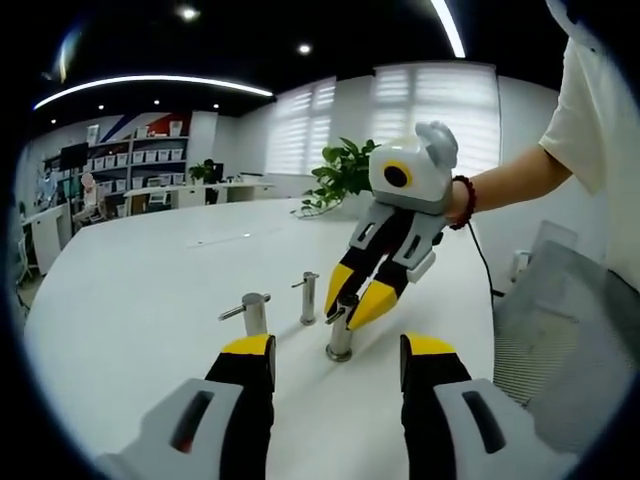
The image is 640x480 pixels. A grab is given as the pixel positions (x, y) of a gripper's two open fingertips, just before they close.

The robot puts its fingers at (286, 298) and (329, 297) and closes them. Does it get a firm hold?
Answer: Yes

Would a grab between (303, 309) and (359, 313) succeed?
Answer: No

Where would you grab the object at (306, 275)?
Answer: [[292, 300], [322, 296]]

